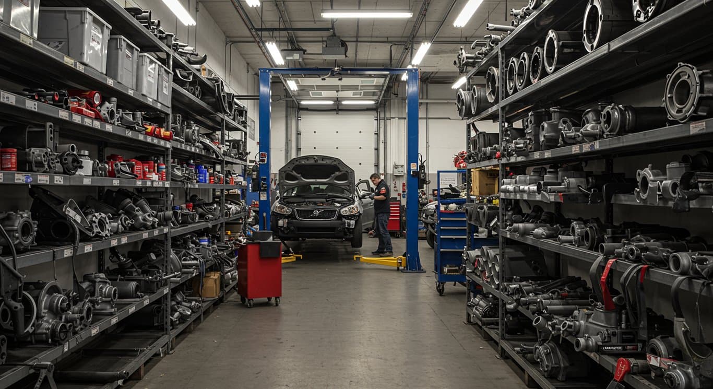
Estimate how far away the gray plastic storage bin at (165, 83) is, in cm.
417.6
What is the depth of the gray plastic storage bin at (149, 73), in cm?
379.0
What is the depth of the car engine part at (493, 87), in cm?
465.4
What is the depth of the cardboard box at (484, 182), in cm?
505.5
